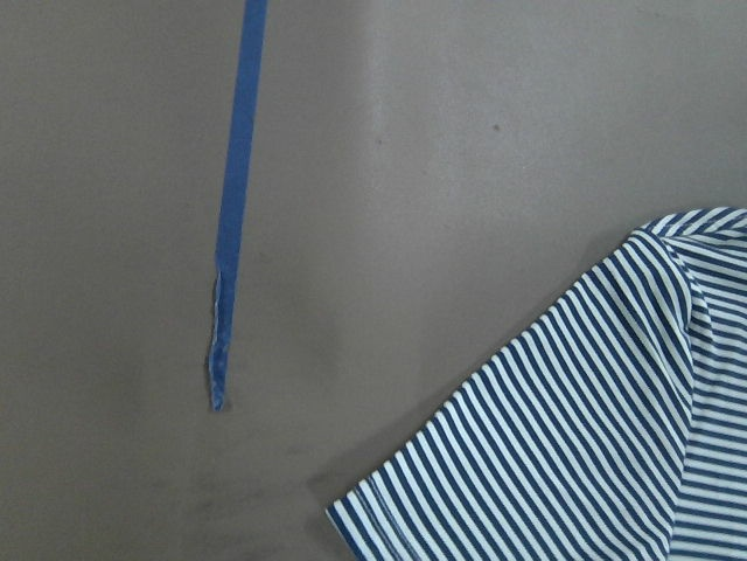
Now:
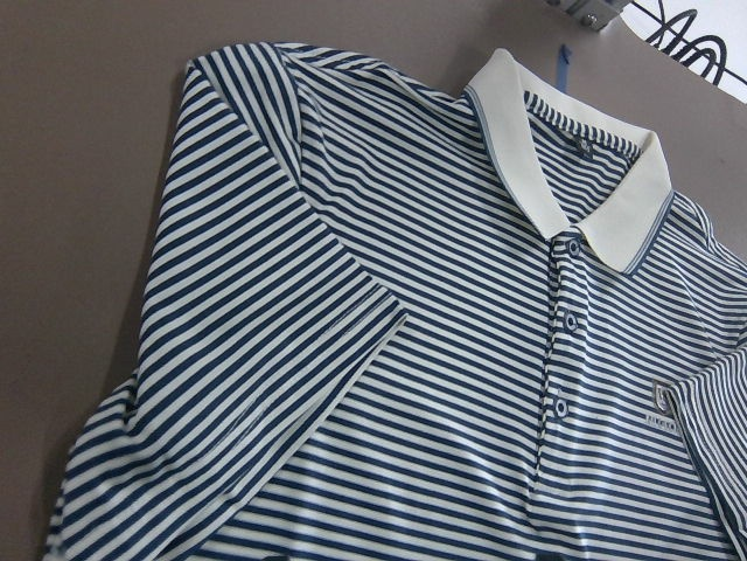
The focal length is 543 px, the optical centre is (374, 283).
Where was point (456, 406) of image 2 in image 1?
out of view
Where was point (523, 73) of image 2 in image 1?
out of view
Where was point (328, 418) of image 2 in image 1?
out of view
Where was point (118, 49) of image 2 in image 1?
[525, 278]
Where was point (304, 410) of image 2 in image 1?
out of view
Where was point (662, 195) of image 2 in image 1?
out of view
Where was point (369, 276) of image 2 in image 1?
out of view
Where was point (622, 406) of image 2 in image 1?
out of view
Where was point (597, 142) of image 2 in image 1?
out of view
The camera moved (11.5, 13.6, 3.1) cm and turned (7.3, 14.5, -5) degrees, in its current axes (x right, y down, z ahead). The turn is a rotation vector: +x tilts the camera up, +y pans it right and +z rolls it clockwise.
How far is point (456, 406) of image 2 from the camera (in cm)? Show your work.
In image 1: out of view, so can't triangulate
Depth: about 27.2 cm
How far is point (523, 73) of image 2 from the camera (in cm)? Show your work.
In image 1: out of view, so can't triangulate
Depth: about 33.2 cm
